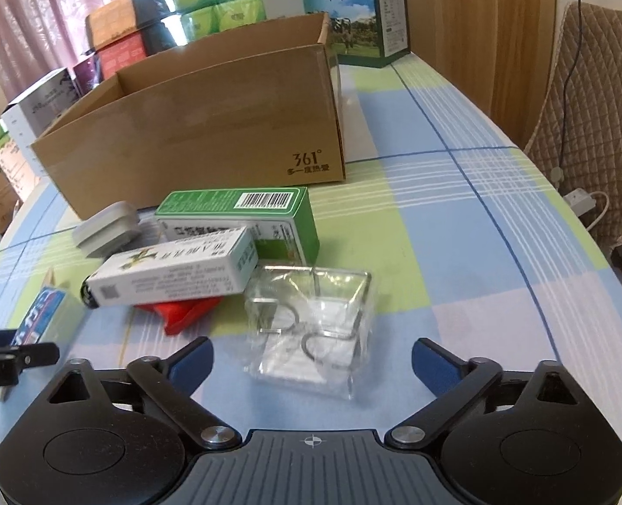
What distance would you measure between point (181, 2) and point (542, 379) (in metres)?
0.735

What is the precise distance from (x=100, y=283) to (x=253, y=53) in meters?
0.350

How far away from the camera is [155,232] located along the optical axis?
11.80 inches

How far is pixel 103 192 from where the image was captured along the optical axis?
306mm

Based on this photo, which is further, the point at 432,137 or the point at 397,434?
the point at 432,137

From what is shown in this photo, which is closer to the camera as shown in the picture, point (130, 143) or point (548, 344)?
point (548, 344)

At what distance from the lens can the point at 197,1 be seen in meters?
0.442

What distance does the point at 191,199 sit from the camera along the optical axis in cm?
22.5

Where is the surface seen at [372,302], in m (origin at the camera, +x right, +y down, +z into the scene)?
(0.037, 0.031, 0.194)

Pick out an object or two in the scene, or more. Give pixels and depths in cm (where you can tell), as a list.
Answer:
- padded chair (595, 115)
- green box (244, 215): 20.0 cm
- red packet (179, 314): 19.4 cm
- white medicine box (175, 275): 18.4 cm

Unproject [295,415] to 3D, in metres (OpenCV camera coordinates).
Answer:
(-0.009, 0.090, 0.163)

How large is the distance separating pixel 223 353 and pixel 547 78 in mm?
1006

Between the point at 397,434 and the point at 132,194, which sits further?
the point at 132,194

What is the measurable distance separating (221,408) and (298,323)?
71mm

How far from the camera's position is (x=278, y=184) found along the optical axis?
11.69 inches

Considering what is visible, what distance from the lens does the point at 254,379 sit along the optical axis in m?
0.182

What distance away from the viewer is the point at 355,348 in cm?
16.4

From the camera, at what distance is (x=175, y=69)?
0.388 m
